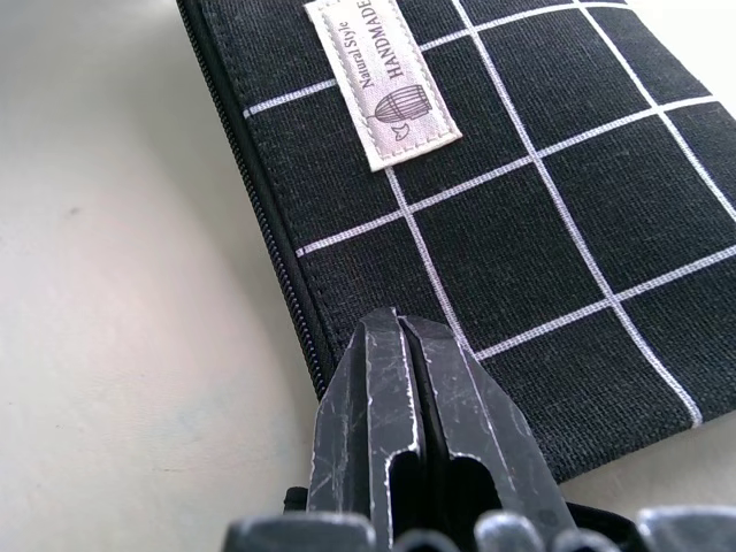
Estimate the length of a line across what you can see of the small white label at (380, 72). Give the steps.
Real size ≈ 2.4 cm
Edge pixels: (341, 89), (421, 56)
Apparent size = sqrt((421 - 341)^2 + (89 - 56)^2) = 87 px
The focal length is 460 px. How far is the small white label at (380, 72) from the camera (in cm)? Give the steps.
Distance = focal length * real size / apparent size = 460 * 2.4 / 87 = 12.7 cm
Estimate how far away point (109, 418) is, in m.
0.121
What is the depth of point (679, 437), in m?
0.106
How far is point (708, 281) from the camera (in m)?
0.108
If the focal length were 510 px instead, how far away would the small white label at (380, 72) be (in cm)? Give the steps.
Distance = focal length * real size / apparent size = 510 * 2.4 / 87 = 14.1 cm
